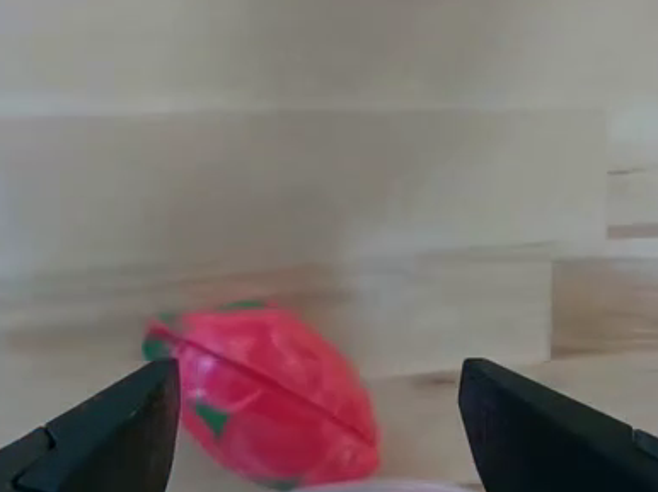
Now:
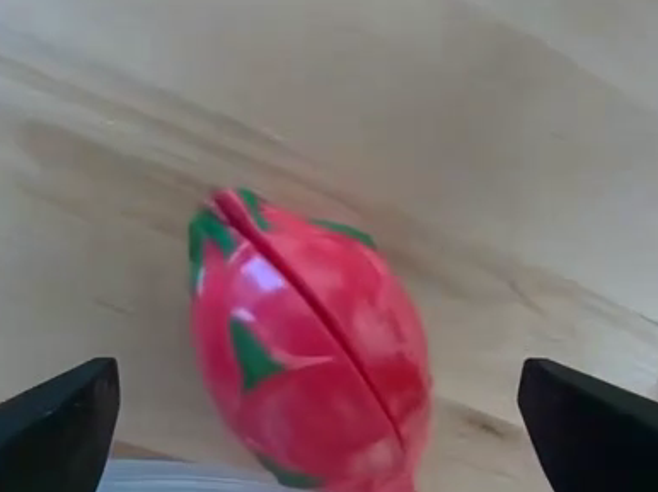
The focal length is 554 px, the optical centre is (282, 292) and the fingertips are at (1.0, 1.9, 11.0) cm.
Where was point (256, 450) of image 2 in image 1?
[247, 475]
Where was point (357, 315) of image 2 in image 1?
[273, 358]
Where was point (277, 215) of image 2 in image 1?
[191, 317]
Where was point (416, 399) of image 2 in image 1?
[350, 396]
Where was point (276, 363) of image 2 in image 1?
[229, 412]
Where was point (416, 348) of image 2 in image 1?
[329, 359]
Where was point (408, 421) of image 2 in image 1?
[351, 414]
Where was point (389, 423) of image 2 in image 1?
[335, 421]
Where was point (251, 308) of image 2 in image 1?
[202, 386]
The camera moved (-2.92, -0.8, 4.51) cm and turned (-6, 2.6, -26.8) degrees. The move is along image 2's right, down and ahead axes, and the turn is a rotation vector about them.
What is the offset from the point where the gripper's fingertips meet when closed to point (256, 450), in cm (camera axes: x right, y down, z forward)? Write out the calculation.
Match in image 1: (247, 475)
Lens distortion: small
Without the rotation = (247, 475) rotated by (6, -2.6, 26.8) degrees = (160, 376)
Parallax in x = 160 - 256 = -96 px
Pixels from centre = 160 - 282 = -122 px
Depth = (focal length * move right - pixels from centre * move ahead) / parallax = (554 * (-2.92) - (-122) * 4.51) / (-96) = (-1617.68 - (-550.22)) / (-96) = -1067.46 / (-96) = 11.1 cm
Right of the camera = (x - centre x) * depth / focal length = (256 - 282) * 11.1 / 554 = -0.5 cm
Down from the camera = (y - centre y) * depth / focal length = (450 - 292) * 11.1 / 554 = 3.2 cm
Offset = (right, down, depth) - fingertips = (-0.5, 3.2, 11.1) - (1.0, 1.9, 11.0) = (-1.5, 1.3, 0.1) cm
Would the fingertips close on that exact spot? maybe
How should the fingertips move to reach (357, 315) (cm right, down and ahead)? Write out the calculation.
Match in image 1: (273, 358)
Lens distortion: small
Without the rotation = (273, 358) rotated by (6, -2.6, 26.8) degrees = (233, 285)
Parallax in x = 233 - 357 = -124 px
Pixels from centre = 233 - 282 = -49 px
Depth = (focal length * move right - pixels from centre * move ahead) / parallax = (554 * (-2.92) - (-49) * 4.51) / (-124) = (-1617.68 - (-220.99)) / (-124) = -1396.69 / (-124) = 11.3 cm
Right of the camera = (x - centre x) * depth / focal length = (357 - 282) * 11.3 / 554 = 1.5 cm
Down from the camera = (y - centre y) * depth / focal length = (315 - 292) * 11.3 / 554 = 0.5 cm
Offset = (right, down, depth) - fingertips = (1.5, 0.5, 11.3) - (1.0, 1.9, 11.0) = (0.5, -1.4, 0.3) cm
Would the fingertips close on that exact spot? maybe
